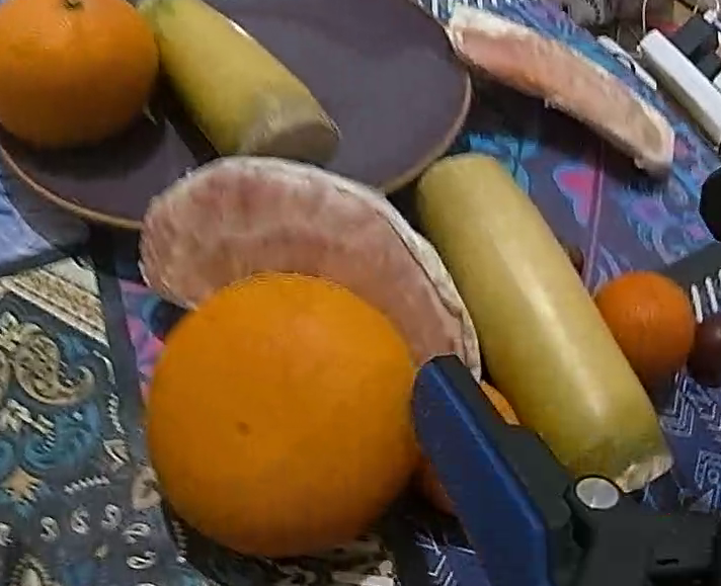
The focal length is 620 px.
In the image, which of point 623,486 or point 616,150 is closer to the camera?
point 623,486

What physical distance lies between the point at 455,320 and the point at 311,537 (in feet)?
0.237

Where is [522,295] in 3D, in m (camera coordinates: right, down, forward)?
(0.045, 0.002, 0.168)

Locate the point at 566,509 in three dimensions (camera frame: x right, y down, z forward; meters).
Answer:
(0.030, 0.031, 0.081)

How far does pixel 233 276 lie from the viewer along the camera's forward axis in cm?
16.2

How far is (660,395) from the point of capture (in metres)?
0.188

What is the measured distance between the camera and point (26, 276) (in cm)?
18.3

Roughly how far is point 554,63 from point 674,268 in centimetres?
9.8

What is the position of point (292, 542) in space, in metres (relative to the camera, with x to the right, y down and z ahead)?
(-0.011, 0.052, 0.123)

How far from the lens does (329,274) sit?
161 mm

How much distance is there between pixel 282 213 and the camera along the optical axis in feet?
0.522

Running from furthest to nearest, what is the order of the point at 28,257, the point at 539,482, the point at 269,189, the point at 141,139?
the point at 141,139 → the point at 28,257 → the point at 269,189 → the point at 539,482

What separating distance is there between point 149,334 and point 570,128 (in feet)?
0.652

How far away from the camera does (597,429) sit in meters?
0.146

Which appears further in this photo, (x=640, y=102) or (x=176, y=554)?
(x=640, y=102)

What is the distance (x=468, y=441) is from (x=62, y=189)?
0.155m

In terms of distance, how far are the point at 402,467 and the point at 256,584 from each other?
0.048 meters

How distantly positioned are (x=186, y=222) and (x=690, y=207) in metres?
0.209

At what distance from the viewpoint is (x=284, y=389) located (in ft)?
0.399

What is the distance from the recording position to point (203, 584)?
138 millimetres

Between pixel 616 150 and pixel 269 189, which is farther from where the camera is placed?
pixel 616 150

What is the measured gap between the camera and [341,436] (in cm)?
12.1

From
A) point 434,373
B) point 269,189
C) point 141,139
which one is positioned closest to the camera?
point 434,373
